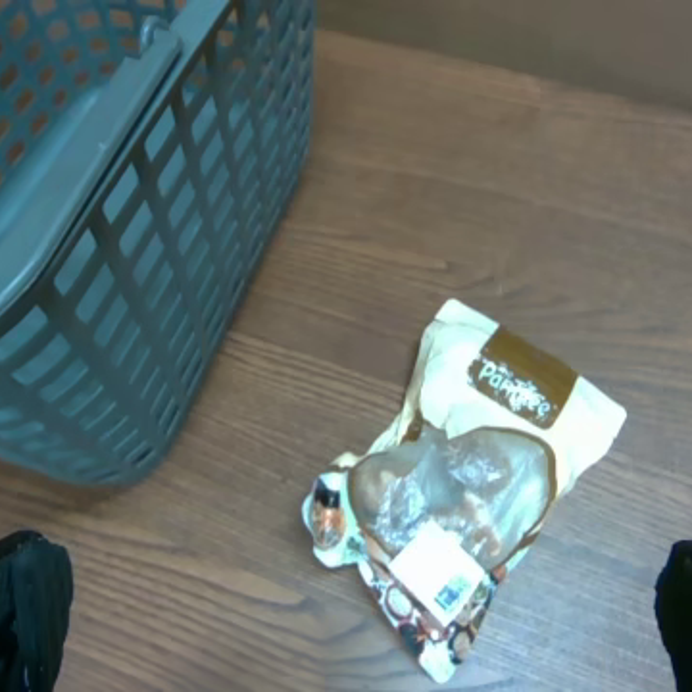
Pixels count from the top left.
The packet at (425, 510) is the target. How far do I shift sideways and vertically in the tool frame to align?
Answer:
Right by 0.042m and down by 0.188m.
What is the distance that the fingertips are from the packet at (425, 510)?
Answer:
0.302m.
